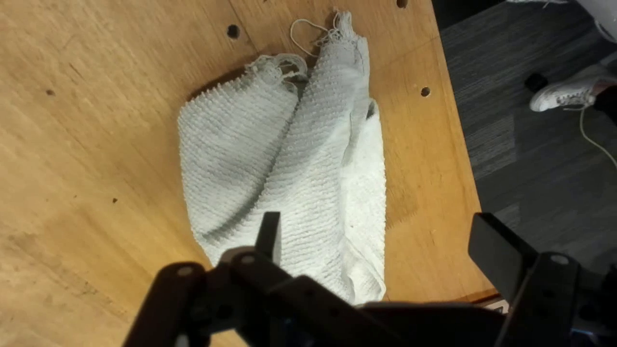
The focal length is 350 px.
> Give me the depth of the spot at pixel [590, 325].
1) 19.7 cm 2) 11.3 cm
2) 11.3 cm
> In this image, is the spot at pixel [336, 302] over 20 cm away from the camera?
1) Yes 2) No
2) No
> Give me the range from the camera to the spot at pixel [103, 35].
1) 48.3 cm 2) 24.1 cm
2) 24.1 cm
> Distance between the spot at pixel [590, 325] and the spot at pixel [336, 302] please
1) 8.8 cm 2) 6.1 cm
1) 8.8 cm
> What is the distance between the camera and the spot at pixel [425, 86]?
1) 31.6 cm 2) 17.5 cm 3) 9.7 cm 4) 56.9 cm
1) 31.6 cm
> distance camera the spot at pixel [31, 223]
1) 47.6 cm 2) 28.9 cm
2) 28.9 cm
